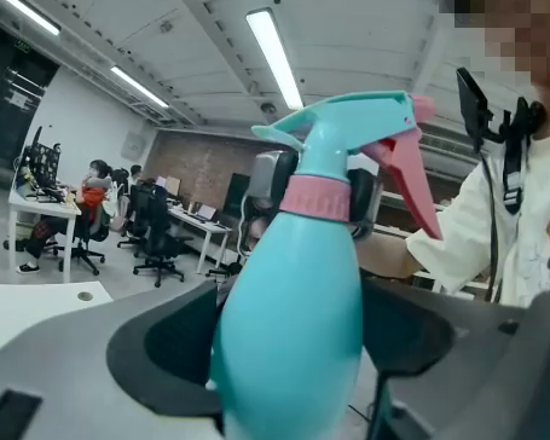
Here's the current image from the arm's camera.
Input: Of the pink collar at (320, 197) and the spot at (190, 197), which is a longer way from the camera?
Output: That would be the spot at (190, 197).
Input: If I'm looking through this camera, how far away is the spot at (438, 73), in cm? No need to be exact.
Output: Maybe 108cm.
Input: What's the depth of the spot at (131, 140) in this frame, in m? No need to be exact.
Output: I'd say 3.98m.
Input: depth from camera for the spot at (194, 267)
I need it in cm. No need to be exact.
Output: The spot at (194, 267) sits about 308cm away.
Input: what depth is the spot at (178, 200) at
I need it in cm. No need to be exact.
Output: It's roughly 388cm from the lens.
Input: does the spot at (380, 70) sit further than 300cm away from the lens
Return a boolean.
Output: False
